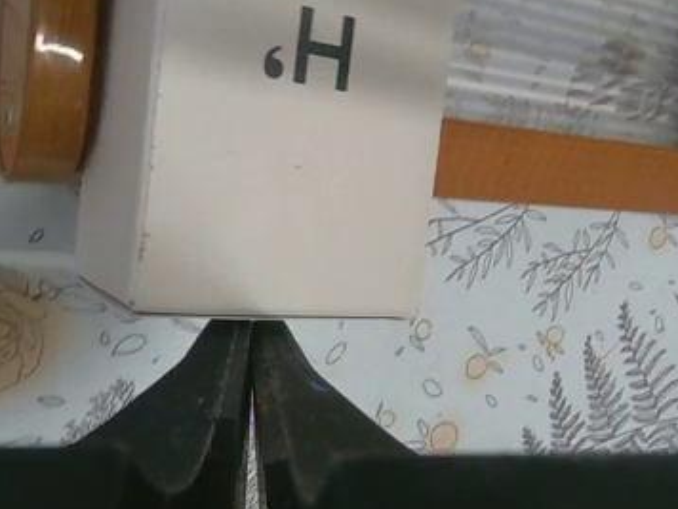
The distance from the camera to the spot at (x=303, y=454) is 0.077 m.
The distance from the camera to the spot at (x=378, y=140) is 0.128 m.
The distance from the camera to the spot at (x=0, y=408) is 0.162 m.
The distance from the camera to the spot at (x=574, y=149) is 0.208 m.
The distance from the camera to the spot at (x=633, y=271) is 0.272 m.
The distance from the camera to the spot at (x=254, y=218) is 0.118 m.
